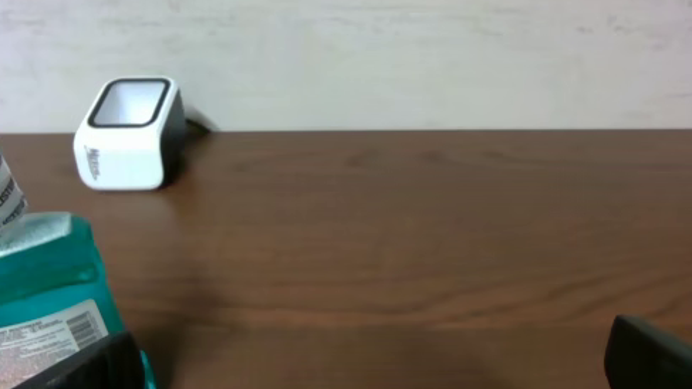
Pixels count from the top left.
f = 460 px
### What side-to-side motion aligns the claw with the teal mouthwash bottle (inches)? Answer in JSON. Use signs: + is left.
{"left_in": 5.6}

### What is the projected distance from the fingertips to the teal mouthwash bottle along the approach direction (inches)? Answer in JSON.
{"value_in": 3.1}

